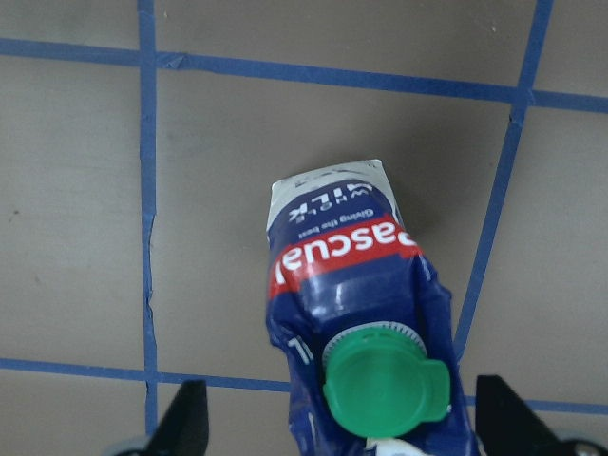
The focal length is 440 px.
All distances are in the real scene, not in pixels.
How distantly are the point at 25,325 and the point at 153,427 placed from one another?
0.133 metres

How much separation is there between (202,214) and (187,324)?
0.299ft

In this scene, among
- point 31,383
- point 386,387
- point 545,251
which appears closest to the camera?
point 386,387

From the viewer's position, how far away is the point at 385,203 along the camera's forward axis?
0.162 meters

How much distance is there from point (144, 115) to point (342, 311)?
0.707 feet

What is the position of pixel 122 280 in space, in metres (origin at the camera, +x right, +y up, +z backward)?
(-0.139, -0.041, -0.325)

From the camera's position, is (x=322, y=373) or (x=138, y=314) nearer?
(x=322, y=373)

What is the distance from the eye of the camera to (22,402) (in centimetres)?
36.2

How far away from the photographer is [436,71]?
0.275 meters

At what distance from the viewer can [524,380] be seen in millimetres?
354

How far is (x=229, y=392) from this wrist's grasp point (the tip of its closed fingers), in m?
0.227

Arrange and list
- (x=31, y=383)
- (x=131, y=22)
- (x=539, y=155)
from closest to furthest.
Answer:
(x=131, y=22), (x=539, y=155), (x=31, y=383)

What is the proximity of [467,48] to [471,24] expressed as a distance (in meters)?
0.014

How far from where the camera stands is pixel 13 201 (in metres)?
0.304

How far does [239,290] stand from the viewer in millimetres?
327

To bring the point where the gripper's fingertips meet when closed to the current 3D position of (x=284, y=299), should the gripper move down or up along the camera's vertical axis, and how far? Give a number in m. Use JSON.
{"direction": "up", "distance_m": 0.037}

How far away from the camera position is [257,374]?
0.352 m

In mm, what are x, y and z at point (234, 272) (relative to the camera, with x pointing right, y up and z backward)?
(-55, -35, -322)

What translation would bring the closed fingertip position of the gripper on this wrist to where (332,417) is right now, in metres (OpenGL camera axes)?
(-0.004, 0.003, 0.030)

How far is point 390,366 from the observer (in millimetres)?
123

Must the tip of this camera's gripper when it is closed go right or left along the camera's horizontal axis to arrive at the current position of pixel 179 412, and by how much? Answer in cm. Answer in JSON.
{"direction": "left", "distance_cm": 4.7}

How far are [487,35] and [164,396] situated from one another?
355mm

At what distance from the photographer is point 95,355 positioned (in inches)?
13.64

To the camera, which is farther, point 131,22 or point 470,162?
point 470,162

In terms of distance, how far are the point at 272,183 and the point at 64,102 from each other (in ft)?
0.470

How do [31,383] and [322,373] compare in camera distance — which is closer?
[322,373]

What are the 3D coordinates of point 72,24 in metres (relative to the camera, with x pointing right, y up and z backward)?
(-0.145, 0.123, -0.266)
